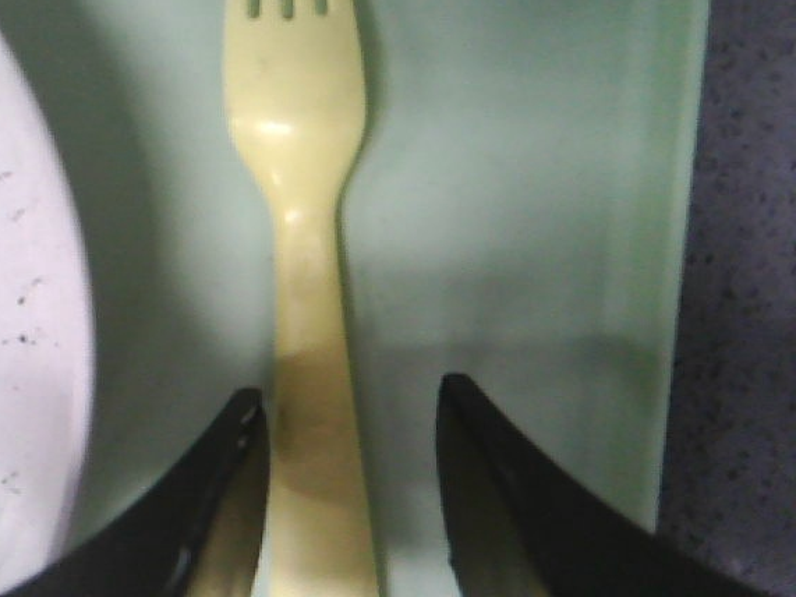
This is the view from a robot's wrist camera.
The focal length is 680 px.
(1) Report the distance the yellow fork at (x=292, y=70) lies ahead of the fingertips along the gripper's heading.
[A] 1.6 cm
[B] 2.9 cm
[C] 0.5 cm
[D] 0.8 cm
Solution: [B] 2.9 cm
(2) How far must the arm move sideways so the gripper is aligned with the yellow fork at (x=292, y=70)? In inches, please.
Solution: 0.5 in left
